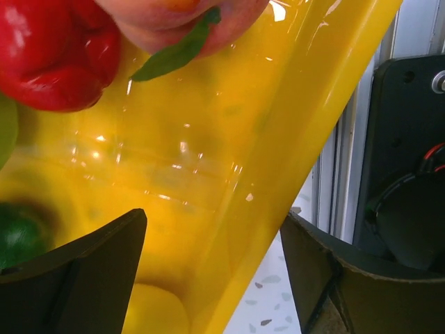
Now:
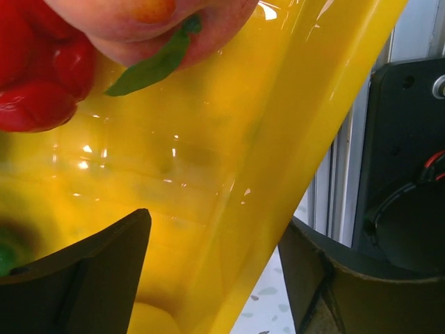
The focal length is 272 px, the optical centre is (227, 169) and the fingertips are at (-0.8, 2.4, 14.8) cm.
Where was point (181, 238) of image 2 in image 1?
[190, 223]
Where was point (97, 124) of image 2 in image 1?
[117, 112]
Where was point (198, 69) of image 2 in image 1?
[213, 61]
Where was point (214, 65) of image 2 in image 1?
[227, 59]
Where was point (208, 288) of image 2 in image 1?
[215, 269]
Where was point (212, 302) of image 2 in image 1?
[218, 286]
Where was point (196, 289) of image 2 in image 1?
[203, 273]
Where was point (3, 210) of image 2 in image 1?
[28, 191]
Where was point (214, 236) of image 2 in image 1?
[221, 223]
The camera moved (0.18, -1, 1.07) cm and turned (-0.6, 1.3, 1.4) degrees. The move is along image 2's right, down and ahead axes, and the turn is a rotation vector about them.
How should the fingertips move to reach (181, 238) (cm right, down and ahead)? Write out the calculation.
Same point in image 1: (190, 223)
Lens distortion: small
With the camera's turn undone = (190, 223) rotated by (0.6, -1.3, -1.4) degrees = (185, 221)
Parallax in y = 221 - 238 = -17 px
Pixels from centre = 221 - 169 = 52 px
Depth = (focal length * move down - pixels from centre * move ahead) / parallax = (272 * (-1) - 52 * 1.07) / (-17) = (-272 - 55.64) / (-17) = -327.64 / (-17) = 19.3 cm
Right of the camera = (x - centre x) * depth / focal length = (181 - 227) * 19.3 / 272 = -3.3 cm
Down from the camera = (y - centre y) * depth / focal length = (238 - 169) * 19.3 / 272 = 4.9 cm
Offset = (right, down, depth) - fingertips = (-3.3, 4.9, 19.3) - (-0.8, 2.4, 14.8) = (-2.5, 2.5, 4.5) cm
Is that point where the fingertips would close? no
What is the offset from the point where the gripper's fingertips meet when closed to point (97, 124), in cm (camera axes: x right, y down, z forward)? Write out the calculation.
Same point in image 1: (117, 112)
Lens distortion: small
With the camera's turn undone = (117, 112) rotated by (0.6, -1.3, -1.4) degrees = (108, 111)
Parallax in y = 111 - 124 = -13 px
Pixels from centre = 111 - 169 = -58 px
Depth = (focal length * move down - pixels from centre * move ahead) / parallax = (272 * (-1) - (-58) * 1.07) / (-13) = (-272 - (-62.06)) / (-13) = -209.94 / (-13) = 16.1 cm
Right of the camera = (x - centre x) * depth / focal length = (97 - 227) * 16.1 / 272 = -7.7 cm
Down from the camera = (y - centre y) * depth / focal length = (124 - 169) * 16.1 / 272 = -2.7 cm
Offset = (right, down, depth) - fingertips = (-7.7, -2.7, 16.1) - (-0.8, 2.4, 14.8) = (-6.9, -5.1, 1.3) cm
Is that point where the fingertips would close? no
